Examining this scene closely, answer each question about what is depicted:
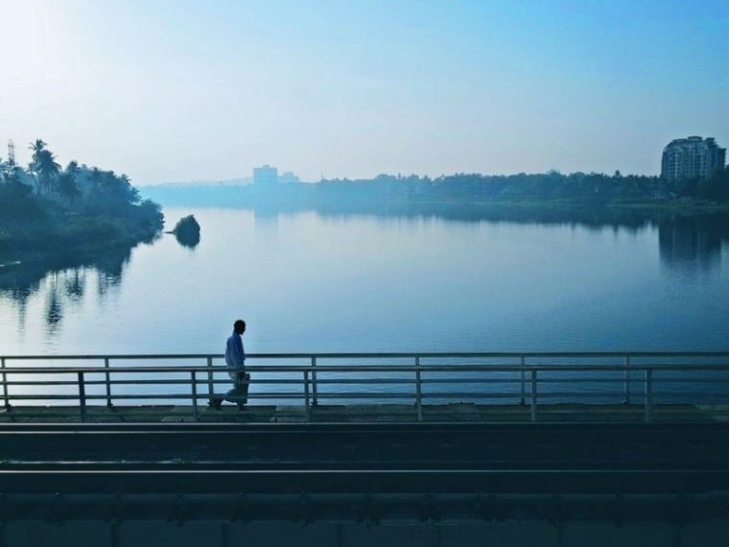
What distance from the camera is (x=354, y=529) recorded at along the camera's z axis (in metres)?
7.43

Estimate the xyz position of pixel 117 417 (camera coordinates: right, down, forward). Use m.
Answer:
(-3.68, 2.15, 11.11)

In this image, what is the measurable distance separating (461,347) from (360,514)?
28.3 metres

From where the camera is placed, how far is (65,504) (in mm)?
7617

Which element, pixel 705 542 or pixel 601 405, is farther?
pixel 601 405

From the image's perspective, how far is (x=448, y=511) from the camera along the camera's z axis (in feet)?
24.6

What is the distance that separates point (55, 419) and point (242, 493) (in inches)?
199

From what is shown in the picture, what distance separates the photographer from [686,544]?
24.4 ft

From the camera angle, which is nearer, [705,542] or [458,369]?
[705,542]

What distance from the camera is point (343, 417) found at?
10992 mm

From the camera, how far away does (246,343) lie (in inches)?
1522

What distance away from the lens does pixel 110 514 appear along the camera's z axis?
7543mm

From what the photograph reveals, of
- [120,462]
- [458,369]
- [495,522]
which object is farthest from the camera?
[458,369]

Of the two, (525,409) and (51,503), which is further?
(525,409)

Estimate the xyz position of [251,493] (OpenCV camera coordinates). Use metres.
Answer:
(-1.18, 2.30, 7.79)

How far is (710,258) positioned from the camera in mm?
67812

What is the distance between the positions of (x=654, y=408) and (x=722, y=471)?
3.39m

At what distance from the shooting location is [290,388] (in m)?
26.2

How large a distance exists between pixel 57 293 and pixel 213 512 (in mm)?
61517

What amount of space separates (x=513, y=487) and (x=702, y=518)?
1855 millimetres

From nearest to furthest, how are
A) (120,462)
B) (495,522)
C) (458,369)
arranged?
1. (495,522)
2. (120,462)
3. (458,369)

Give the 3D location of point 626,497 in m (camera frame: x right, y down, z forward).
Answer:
(2.62, 2.24, 7.46)

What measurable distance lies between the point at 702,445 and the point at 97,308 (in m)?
51.0
